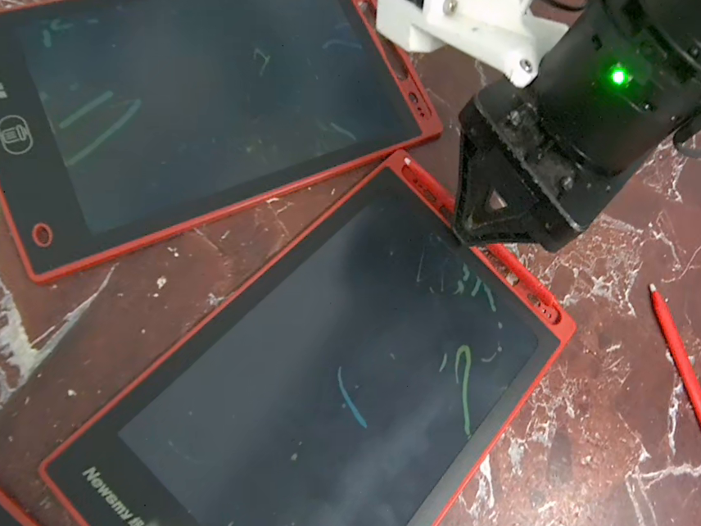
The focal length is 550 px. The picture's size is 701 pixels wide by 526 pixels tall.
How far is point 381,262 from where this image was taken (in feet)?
0.995

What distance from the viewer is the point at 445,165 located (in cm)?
33.1

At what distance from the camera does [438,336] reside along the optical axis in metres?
0.293

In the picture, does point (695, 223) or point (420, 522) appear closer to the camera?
point (420, 522)

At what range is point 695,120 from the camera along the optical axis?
0.595 ft

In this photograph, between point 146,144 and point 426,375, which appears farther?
point 146,144

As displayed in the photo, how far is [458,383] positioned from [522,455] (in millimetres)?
49

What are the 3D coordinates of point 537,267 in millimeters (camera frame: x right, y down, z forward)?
(113, 3, 315)

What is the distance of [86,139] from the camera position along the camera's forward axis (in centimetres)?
30.9

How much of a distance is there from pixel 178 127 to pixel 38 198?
0.072 metres

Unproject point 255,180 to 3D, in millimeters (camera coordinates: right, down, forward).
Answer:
(-47, -42, 312)

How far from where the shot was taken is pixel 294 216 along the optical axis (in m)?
0.310

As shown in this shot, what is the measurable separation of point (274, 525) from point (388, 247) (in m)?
0.137

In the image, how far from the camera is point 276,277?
0.296 m

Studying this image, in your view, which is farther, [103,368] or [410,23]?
[103,368]

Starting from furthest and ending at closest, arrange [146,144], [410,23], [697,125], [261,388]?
[146,144], [261,388], [410,23], [697,125]

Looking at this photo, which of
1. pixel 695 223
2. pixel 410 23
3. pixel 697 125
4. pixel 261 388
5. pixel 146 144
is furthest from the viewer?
pixel 695 223

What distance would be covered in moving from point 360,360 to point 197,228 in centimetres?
10.5

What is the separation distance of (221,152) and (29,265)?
0.099 m

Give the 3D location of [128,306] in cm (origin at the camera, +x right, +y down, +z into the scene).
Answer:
(-10.1, 1.9, 28.8)

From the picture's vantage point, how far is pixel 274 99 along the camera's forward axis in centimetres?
32.9

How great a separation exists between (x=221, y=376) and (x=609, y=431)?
206 mm

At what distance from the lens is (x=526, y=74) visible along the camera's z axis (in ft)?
0.693
